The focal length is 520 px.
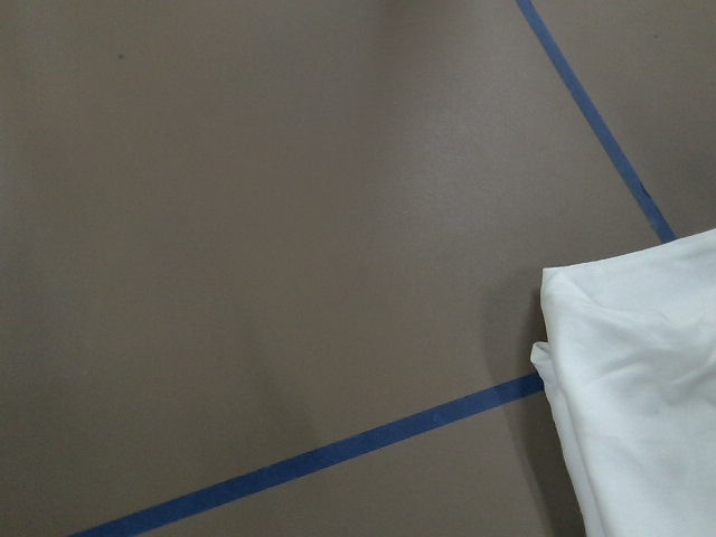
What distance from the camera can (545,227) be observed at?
0.994 feet

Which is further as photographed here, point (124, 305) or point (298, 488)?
point (124, 305)

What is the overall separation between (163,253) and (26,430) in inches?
4.48

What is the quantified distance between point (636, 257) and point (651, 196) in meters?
0.04

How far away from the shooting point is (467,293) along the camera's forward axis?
289 mm

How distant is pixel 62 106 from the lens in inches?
13.17

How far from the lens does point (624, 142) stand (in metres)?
0.32

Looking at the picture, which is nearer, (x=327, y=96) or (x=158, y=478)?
(x=158, y=478)

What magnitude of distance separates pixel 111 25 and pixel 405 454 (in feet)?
1.12

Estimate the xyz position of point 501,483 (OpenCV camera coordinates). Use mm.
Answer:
(70, 104, 255)

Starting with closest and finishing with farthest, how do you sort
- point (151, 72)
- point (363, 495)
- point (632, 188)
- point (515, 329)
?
point (363, 495)
point (515, 329)
point (632, 188)
point (151, 72)

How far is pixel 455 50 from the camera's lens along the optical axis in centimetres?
34.9

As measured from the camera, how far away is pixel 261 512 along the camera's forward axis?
9.88 inches

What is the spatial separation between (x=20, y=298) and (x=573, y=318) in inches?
12.01

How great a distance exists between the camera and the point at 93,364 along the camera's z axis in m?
0.28

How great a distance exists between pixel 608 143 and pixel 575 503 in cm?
21.1

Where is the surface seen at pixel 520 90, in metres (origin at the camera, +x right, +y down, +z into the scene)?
(0.105, -0.118, 0.338)

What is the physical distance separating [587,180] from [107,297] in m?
0.29

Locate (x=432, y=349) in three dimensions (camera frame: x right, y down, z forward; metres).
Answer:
(0.039, 0.042, 0.278)

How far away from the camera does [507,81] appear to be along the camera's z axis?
13.40 inches

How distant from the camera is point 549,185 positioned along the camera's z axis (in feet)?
1.03

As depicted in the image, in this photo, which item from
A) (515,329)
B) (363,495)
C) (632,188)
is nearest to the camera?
(363,495)

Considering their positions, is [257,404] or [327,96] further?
[327,96]
